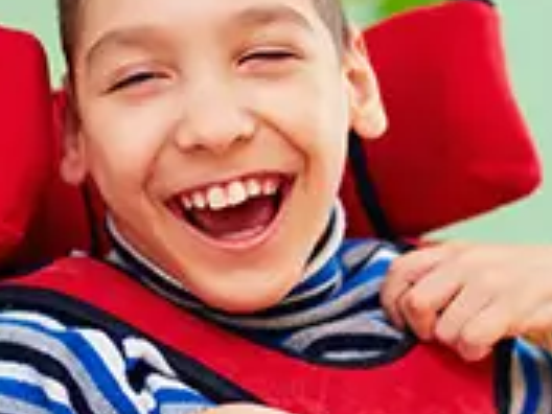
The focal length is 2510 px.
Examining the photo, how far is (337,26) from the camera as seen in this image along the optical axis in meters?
1.32

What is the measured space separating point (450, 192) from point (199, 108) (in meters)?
0.23

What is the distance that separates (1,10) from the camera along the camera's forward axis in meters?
2.38

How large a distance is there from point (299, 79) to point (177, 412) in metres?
0.18

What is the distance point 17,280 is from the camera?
1.27 meters

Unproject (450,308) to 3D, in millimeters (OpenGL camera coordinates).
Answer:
(88, -52, -1277)

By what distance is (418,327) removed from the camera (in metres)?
1.29

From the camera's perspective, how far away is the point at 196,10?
1234mm

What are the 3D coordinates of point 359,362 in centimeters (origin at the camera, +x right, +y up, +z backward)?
(4, -8, -126)

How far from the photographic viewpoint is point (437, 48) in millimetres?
1428

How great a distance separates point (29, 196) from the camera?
1.30 meters

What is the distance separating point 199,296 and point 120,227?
59mm

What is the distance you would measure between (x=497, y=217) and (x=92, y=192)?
1308mm

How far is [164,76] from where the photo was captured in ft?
4.09

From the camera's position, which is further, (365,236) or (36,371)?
(365,236)

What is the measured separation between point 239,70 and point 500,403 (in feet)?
0.76

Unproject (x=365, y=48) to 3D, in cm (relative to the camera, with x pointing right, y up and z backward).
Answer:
(5, 9, -146)

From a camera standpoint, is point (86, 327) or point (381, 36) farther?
point (381, 36)

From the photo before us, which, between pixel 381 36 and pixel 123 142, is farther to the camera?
pixel 381 36

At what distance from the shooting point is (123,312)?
1.23 metres

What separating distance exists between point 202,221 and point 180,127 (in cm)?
6
